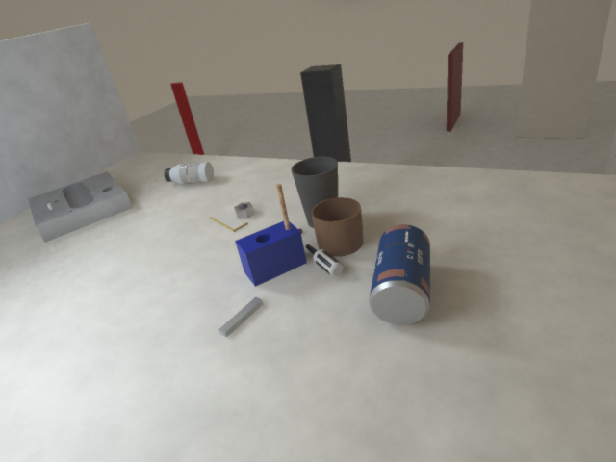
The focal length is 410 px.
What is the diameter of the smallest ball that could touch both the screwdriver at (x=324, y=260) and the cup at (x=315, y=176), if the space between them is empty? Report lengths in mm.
62 mm.
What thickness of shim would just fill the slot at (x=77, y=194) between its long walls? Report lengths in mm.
47 mm.
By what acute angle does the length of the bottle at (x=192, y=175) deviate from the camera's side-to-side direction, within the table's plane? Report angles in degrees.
10 degrees.
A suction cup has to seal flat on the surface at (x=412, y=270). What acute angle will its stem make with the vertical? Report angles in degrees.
26 degrees.
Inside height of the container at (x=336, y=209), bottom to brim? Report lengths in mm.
57 mm.
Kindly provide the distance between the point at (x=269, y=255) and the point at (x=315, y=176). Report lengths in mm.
141 mm.
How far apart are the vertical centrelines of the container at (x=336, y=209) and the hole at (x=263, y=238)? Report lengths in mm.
116 mm.
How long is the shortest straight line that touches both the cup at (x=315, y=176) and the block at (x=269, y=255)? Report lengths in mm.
59 mm.
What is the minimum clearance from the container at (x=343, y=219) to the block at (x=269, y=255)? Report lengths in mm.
29 mm.
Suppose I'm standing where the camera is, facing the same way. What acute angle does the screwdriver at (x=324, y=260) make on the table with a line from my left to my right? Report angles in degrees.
59 degrees.
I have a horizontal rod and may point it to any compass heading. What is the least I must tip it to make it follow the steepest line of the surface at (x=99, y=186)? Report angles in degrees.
1 degree.
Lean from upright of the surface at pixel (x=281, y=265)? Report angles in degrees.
0 degrees.
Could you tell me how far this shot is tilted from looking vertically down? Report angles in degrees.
59 degrees.
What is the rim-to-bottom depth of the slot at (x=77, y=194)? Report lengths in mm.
16 mm.
